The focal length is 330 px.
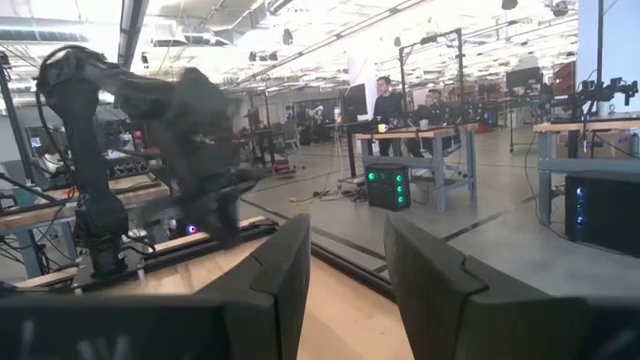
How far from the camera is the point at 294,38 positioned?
4.728 meters

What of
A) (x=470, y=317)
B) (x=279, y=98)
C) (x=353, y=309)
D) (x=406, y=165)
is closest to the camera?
(x=470, y=317)

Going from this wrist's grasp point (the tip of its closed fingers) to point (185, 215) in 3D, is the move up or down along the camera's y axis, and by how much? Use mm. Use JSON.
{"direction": "down", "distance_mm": 30}

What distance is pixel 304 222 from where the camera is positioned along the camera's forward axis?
0.100m

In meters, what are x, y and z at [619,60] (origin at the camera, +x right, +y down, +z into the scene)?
(2.605, -1.016, 2.809)

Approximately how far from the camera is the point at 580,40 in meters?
2.996

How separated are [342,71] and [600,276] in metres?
3.900

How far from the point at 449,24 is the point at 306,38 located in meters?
1.943

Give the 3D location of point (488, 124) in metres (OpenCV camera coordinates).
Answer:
(1.982, -0.623, 3.804)

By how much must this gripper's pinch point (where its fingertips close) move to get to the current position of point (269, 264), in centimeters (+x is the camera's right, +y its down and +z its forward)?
(-2.2, 0.1, -3.8)

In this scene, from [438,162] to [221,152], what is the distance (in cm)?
310.5

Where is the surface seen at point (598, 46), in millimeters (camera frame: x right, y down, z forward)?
(2457, -1154, 2845)

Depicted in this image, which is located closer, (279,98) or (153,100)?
(153,100)

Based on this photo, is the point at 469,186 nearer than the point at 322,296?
No

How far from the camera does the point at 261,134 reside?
5033 millimetres

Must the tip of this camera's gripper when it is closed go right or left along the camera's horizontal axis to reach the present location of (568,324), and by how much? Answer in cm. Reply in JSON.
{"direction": "right", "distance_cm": 2.0}

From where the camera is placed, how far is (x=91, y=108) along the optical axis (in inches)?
23.21

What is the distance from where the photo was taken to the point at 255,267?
0.231 ft

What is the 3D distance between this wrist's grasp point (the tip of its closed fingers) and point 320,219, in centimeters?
336.6

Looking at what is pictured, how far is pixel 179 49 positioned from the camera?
15.554 feet

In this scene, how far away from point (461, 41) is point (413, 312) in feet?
14.933

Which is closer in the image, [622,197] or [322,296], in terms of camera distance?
[322,296]

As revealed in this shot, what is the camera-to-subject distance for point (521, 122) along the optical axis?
3.711 meters

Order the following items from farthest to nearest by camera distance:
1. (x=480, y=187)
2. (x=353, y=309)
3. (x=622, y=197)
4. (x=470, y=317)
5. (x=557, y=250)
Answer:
(x=480, y=187), (x=557, y=250), (x=622, y=197), (x=353, y=309), (x=470, y=317)

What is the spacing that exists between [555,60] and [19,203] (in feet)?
15.716

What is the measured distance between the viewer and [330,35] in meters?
4.693

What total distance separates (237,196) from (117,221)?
0.350m
